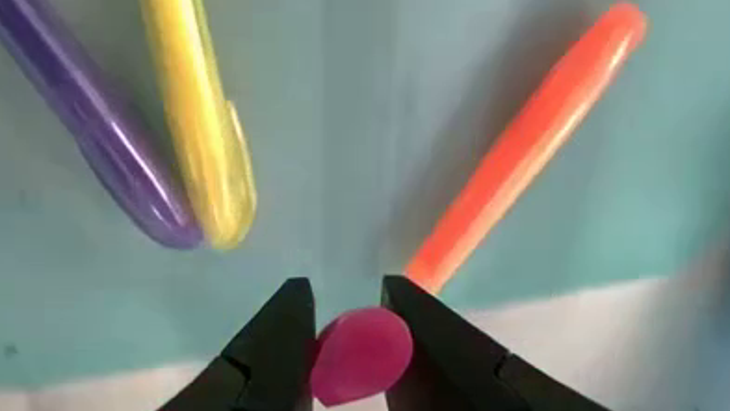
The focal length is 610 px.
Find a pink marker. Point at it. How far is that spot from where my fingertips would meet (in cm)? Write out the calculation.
Where the fingertips would meet: pixel (353, 298), depth ≈ 10.9 cm
Pink marker: pixel (359, 356), depth ≈ 8.2 cm
Forward = object depth - fingertip depth = 8.2 - 10.9 = -2.7 cm
Right of the fingertips ≈ -0.2 cm
Down from the fingertips ≈ 0.3 cm
Distance = sqrt(forward^2 + right^2 + down^2) = sqrt((-2.7)^2 + (-0.2)^2 + 0.3^2) = 2.7 cm
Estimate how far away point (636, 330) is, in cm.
20.3
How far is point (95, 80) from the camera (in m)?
0.121
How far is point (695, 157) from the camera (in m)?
0.172
